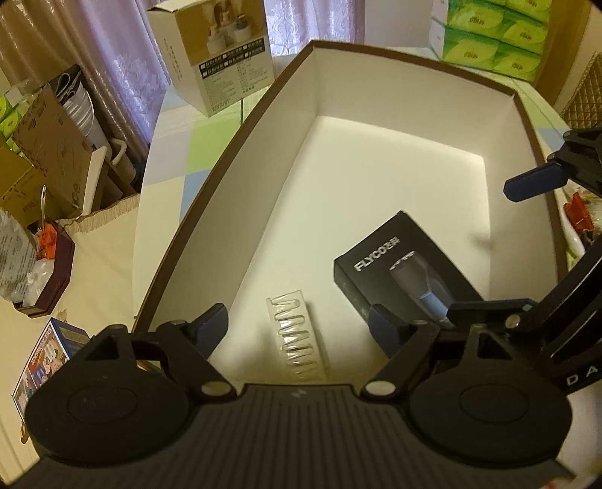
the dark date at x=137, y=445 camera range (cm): not found
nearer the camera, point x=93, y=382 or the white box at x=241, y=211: point x=93, y=382
